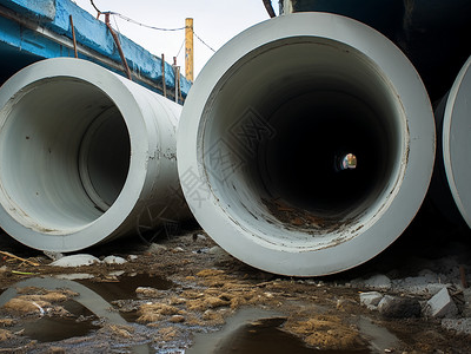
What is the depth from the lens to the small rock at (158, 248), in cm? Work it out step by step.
Opposite edges: (148, 248), (167, 249)
Physical size across the line of sight ≈ 20.9 cm
Apparent size = √((167 − 148)² + (249 − 248)²) = 19 px
Focal length ≈ 470 px
Distance = focal length × physical size / apparent size = 470 × 20.9 / 19 = 517.0 cm
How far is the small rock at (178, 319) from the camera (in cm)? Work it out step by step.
Opposite edges: (169, 319), (185, 319)
Physical size across the line of sight ≈ 9.0 cm
Apparent size = 185 − 169 = 16 px
Distance = focal length × physical size / apparent size = 470 × 9.0 / 16 = 264.4 cm
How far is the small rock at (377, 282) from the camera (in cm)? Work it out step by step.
Opposite edges: (364, 282), (391, 282)
Physical size across the line of sight ≈ 19.8 cm
Apparent size = 391 − 364 = 27 px
Distance = focal length × physical size / apparent size = 470 × 19.8 / 27 = 344.7 cm
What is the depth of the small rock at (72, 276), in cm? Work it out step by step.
Opposite edges: (56, 277), (93, 275)
Physical size across the line of sight ≈ 30.3 cm
Apparent size = √((93 − 56)² + (277 − 275)²) = 37 px
Distance = focal length × physical size / apparent size = 470 × 30.3 / 37 = 384.9 cm
